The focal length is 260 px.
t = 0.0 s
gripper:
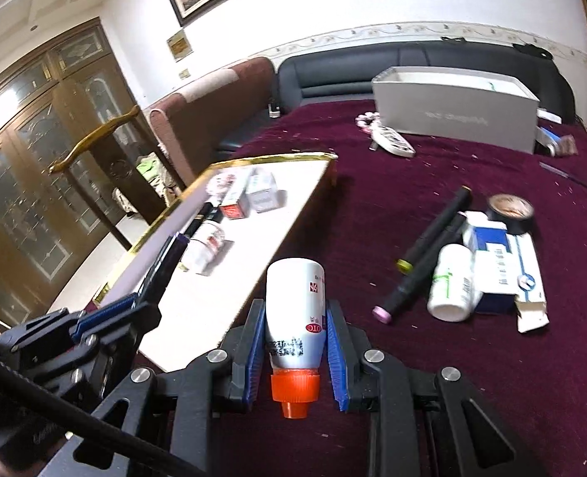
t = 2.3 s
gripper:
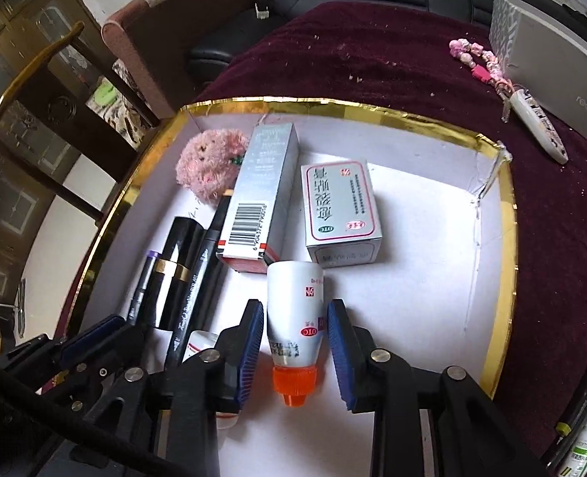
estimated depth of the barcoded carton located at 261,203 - 13cm
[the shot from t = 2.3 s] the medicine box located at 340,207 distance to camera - 12cm
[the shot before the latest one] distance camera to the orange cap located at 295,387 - 9cm
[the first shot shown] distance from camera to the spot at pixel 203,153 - 137cm
